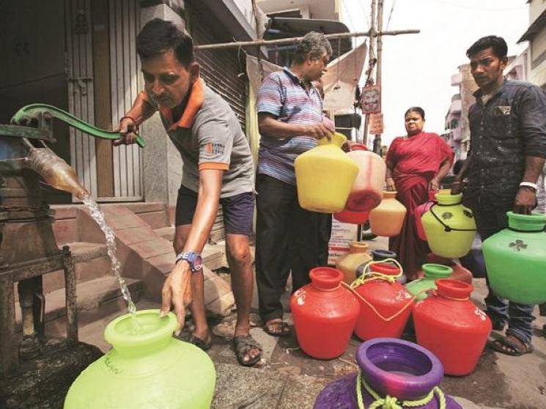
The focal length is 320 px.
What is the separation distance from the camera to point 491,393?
1.96 m

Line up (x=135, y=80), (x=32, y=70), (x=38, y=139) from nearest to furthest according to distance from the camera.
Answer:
1. (x=38, y=139)
2. (x=135, y=80)
3. (x=32, y=70)

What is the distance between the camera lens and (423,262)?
4.04 m

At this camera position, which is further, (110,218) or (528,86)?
(110,218)

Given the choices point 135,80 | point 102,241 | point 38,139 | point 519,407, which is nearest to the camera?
point 38,139

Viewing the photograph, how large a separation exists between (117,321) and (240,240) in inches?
47.2

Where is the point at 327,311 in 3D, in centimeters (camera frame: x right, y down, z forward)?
(35, 70, 209)

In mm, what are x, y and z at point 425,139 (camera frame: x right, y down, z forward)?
(2086, -888, 4375)

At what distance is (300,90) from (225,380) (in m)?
2.23

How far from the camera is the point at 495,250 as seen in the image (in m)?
2.14

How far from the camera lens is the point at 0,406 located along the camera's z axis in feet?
3.99

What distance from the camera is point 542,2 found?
15703mm

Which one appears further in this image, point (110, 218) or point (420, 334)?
point (110, 218)

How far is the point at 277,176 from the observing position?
8.67 ft

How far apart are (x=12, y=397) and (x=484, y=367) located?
2.70 m

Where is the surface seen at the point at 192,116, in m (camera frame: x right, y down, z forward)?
(-0.45, -0.49, 1.80)

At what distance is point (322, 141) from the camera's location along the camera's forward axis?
7.89 feet

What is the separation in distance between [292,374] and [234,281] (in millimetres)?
717

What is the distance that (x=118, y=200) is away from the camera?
4.47 metres

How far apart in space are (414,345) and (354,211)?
5.83 ft

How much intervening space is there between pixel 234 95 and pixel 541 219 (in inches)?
238

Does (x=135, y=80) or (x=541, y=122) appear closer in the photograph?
(x=541, y=122)

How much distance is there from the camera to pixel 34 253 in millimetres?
1368
